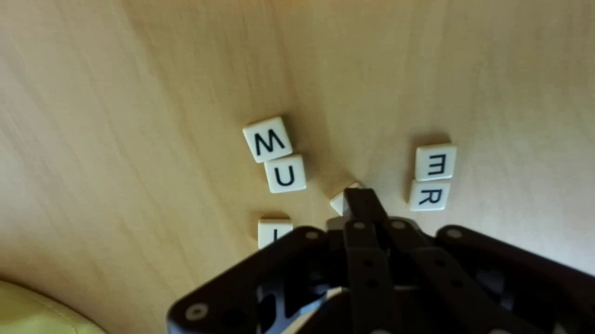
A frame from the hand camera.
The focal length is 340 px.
is the small white tile at [265, 133] thinner than 29 millimetres across
A: Yes
B: No
Answer: A: Yes
